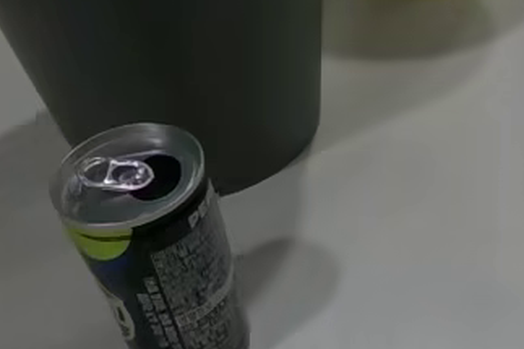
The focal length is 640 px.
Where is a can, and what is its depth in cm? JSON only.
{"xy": [150, 219], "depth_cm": 20.2}
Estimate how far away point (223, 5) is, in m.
0.272
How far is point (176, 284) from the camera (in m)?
0.223
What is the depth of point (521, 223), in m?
0.324
